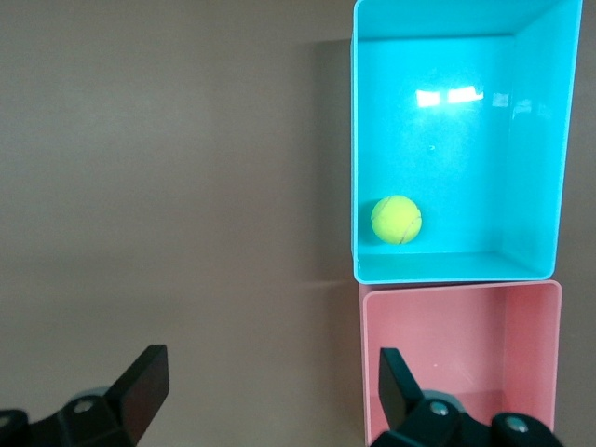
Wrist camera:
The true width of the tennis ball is 0.064 metres.
